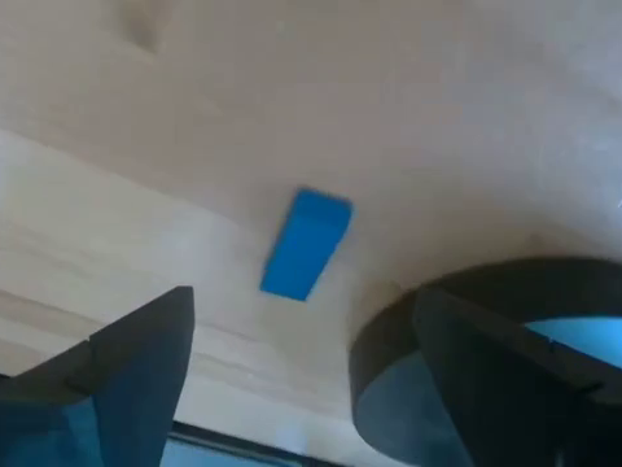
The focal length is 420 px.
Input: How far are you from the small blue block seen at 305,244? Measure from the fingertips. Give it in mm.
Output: 49 millimetres
